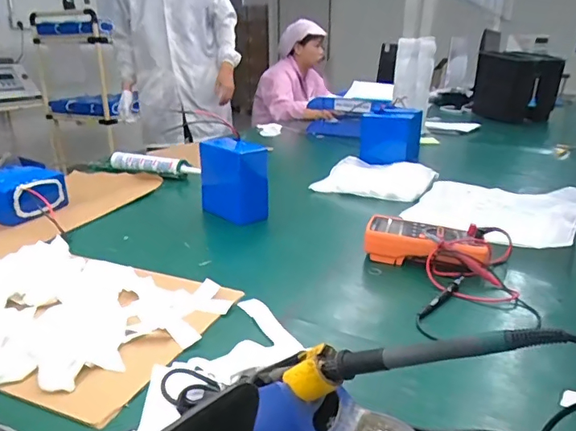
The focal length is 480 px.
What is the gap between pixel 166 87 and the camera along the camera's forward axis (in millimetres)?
1850

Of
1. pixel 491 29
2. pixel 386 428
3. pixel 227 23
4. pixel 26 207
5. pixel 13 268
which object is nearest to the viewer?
pixel 386 428

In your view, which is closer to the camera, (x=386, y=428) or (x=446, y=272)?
(x=386, y=428)

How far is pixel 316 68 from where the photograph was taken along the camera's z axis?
2.04 meters

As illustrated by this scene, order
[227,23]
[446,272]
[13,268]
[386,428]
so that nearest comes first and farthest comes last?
[386,428] → [13,268] → [446,272] → [227,23]

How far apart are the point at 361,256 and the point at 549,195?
0.46 meters

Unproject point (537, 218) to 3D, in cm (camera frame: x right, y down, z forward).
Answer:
(46.9, 0.5, 89.4)

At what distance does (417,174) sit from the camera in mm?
1091

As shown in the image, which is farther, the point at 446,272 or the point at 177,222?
the point at 177,222

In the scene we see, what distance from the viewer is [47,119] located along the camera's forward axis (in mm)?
2512

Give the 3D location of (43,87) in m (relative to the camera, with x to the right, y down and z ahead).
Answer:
(-1.238, -0.648, 2.410)

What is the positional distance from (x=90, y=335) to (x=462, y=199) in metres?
0.72

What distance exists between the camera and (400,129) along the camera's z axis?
127.8cm

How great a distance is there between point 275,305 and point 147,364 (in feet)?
0.60

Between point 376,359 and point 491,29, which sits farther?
point 491,29

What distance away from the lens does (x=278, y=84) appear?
192.6 centimetres

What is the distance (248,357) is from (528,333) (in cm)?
28.2

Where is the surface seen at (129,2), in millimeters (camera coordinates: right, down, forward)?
(-580, -780, 1748)

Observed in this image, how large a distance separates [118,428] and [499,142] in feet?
4.82

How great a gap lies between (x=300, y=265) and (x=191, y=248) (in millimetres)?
183

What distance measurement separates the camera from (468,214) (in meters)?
0.91

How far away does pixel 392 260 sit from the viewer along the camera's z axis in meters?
0.73

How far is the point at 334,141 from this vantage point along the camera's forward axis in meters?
1.60
